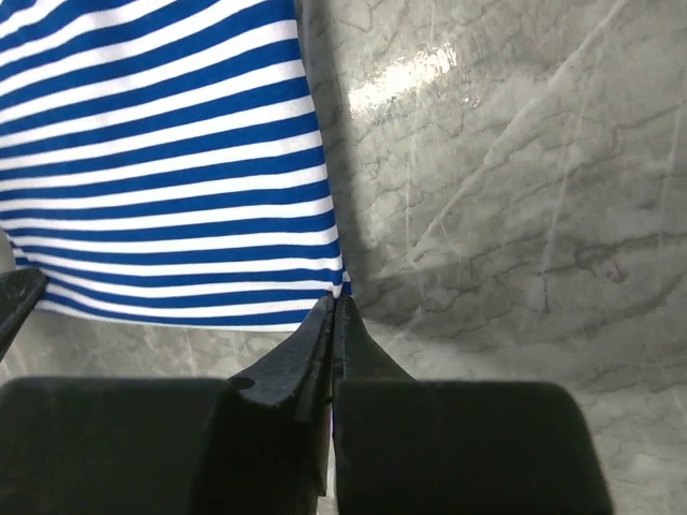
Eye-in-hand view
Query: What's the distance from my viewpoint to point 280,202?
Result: 5.5 in
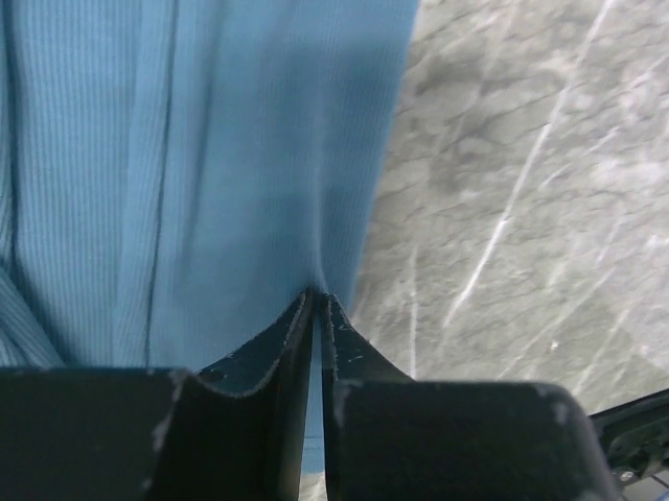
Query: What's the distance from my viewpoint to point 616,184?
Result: 7.8 in
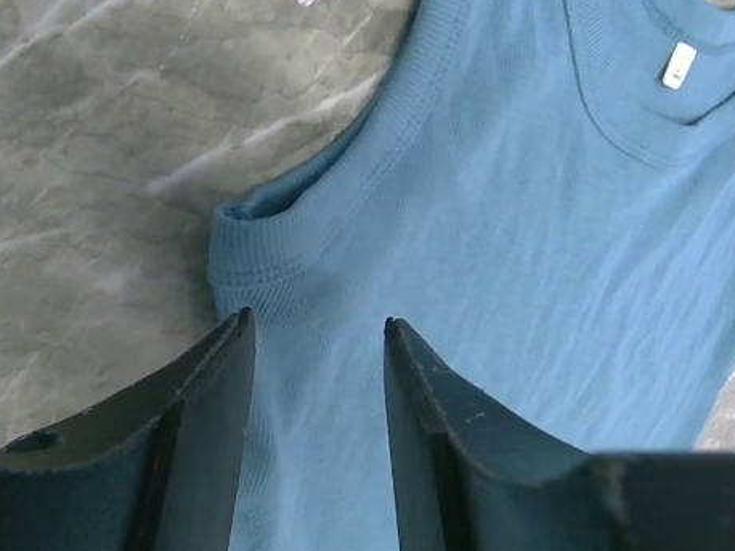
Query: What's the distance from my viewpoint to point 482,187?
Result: 8.8 in
